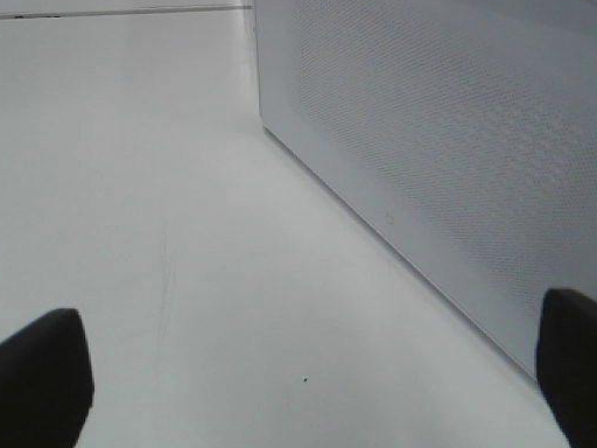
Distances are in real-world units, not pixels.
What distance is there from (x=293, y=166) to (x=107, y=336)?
215mm

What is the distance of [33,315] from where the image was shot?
0.425 m

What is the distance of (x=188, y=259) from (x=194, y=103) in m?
0.197

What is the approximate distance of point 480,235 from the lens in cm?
35.4

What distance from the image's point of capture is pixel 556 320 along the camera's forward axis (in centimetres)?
11.2

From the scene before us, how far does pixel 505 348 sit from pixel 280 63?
0.274m

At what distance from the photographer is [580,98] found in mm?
252

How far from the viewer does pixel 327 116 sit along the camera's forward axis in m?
0.440

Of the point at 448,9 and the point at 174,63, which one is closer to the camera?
the point at 448,9

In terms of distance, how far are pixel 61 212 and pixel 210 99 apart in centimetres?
18.7

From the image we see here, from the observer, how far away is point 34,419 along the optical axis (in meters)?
0.102

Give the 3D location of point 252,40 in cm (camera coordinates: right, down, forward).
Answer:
(-5.3, -21.2, 66.0)

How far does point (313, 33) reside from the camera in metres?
0.404

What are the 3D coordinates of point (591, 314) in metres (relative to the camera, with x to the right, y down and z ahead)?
(0.053, 0.016, 0.104)

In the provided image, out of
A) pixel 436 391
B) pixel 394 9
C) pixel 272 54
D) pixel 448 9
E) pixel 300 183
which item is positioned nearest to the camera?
pixel 448 9

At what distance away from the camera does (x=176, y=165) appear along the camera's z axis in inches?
20.70

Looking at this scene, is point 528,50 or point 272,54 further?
point 272,54

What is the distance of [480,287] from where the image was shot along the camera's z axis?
383 mm

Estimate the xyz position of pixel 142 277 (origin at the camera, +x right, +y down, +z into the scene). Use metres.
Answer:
(-0.118, 0.040, 0.446)

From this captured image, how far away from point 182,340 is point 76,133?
0.833ft

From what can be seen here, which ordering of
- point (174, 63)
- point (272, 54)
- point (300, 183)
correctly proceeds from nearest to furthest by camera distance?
point (272, 54), point (300, 183), point (174, 63)

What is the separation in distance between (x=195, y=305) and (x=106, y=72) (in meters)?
0.316

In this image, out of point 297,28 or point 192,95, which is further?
point 192,95
